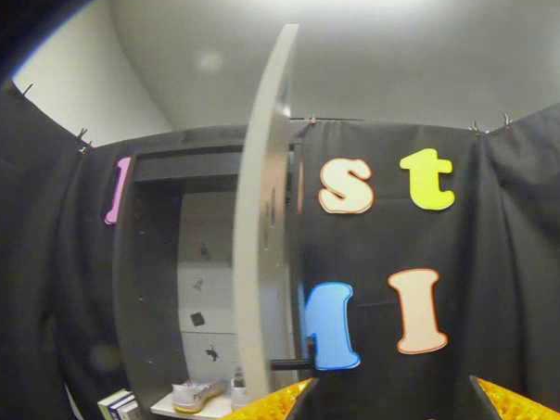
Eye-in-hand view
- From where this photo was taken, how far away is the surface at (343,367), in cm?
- 74.6 cm
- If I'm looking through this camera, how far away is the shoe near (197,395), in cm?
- 51.1 cm
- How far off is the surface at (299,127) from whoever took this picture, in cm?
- 109.5 cm
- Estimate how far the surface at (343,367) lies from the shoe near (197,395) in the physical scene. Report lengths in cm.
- 44.7 cm
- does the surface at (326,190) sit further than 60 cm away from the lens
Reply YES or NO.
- YES
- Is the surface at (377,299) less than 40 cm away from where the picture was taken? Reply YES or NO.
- NO
